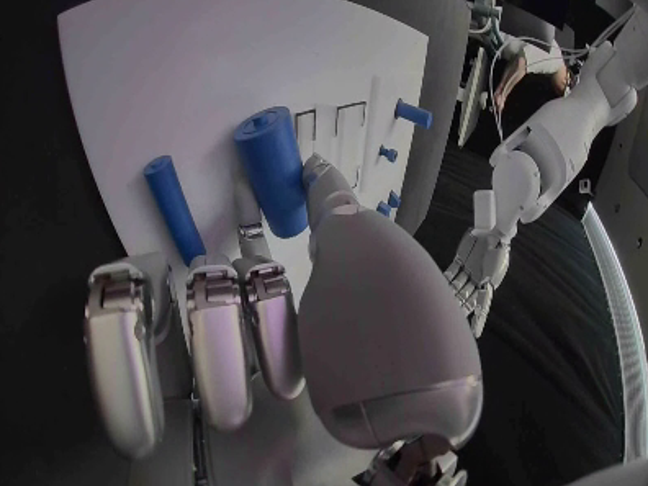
(1) In this image, is the thick blue cylinder narrower than 7 cm? Write 1 for yes and 0 for no.
Solution: 1
(2) How far is the thinner blue peg located from the thick blue cylinder? Reply in plain English.
Solution: In the real scene, the thinner blue peg and the thick blue cylinder are separated by 5.4 cm, point to point.
(3) Checking: how far is the thick blue cylinder from my camera right now? Reply in plain English.
Solution: The thick blue cylinder sits 11.7 cm from the camera.
